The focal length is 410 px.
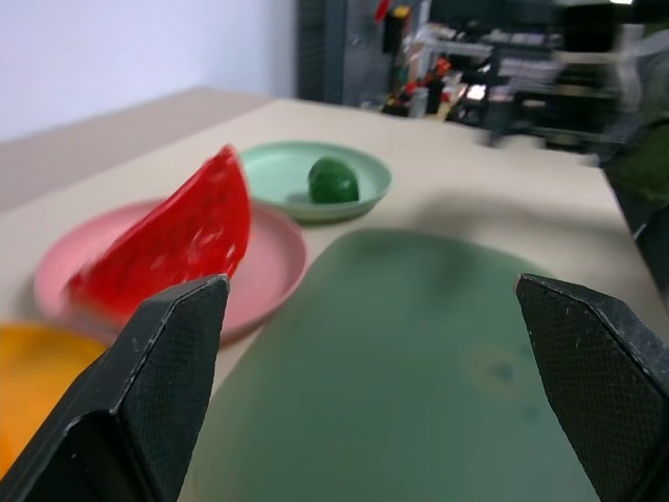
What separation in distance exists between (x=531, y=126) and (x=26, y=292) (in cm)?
38.3

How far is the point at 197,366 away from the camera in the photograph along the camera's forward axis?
0.262 ft

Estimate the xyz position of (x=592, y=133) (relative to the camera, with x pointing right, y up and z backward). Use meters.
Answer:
(0.174, 0.082, -0.275)

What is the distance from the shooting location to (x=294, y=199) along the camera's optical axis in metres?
0.45

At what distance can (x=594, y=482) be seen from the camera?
0.232 feet

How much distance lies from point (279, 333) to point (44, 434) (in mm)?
225

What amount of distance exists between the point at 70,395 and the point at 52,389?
0.699 ft

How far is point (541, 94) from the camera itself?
11.33 inches

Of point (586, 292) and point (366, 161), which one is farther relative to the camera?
point (366, 161)

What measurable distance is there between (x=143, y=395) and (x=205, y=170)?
0.24 m

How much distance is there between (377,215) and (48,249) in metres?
0.30

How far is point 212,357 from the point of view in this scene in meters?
0.09

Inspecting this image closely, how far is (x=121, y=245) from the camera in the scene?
0.768 feet

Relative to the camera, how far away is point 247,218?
318 mm

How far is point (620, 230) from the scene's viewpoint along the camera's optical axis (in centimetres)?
43.9

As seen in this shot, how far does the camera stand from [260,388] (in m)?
0.24

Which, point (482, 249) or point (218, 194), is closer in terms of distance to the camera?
point (218, 194)

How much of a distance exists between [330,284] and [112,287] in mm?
154

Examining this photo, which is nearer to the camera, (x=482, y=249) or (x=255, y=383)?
(x=255, y=383)

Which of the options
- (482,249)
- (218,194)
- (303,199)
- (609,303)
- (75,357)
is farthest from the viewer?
(303,199)

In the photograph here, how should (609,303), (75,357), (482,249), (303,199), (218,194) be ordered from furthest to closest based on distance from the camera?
(303,199), (482,249), (218,194), (75,357), (609,303)

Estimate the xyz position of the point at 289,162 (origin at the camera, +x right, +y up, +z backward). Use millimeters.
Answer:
(-59, 118, -536)

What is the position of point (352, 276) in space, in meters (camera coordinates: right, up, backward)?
(0.015, -0.019, -0.336)
